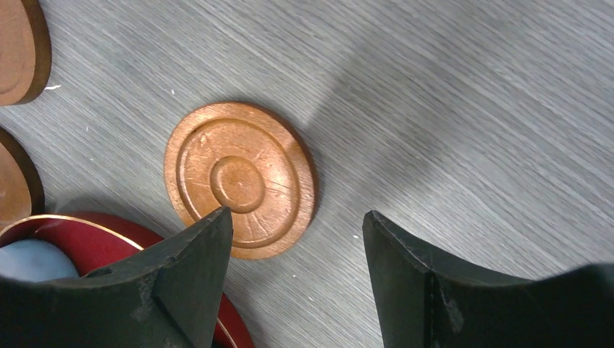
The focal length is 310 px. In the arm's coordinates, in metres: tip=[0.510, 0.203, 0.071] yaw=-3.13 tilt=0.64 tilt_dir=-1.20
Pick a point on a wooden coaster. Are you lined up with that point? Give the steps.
Wooden coaster: at (240, 166)
Where the gripper would land, going straight down: (317, 186)
Offset right in the picture ≈ -0.052 m
Offset up in the picture ≈ 0.010 m
Picture right, in the arm's axes = (cos(yaw), sin(yaw)) = (cos(-3.13), sin(-3.13)) = (-1.000, -0.012)
Picture up, in the arm's axes = (-sin(yaw), cos(yaw)) = (0.012, -1.000)
Move = offset right × picture right + offset up × picture up = -0.052 × (-1.000, -0.012) + 0.010 × (0.012, -1.000) = (0.052, -0.009) m
New position = tip + move = (0.510, 0.203) + (0.052, -0.009) = (0.562, 0.194) m
Distance to move = √(0.052² + (-0.009)²) = 0.053 m
Lined up (within 0.02 m)? 0.053 ≥ 0.02, so no
